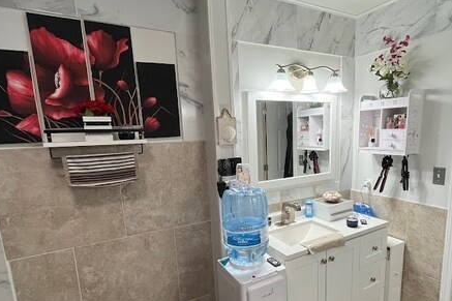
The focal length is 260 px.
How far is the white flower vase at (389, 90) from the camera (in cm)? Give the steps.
Edges: (379, 91), (400, 91)
Real span ≈ 16.1 cm
Apparent span = 400 - 379 = 21 px
Distance from the camera = focal length × real span / apparent span = 260 × 16.1 / 21 = 199.3 cm
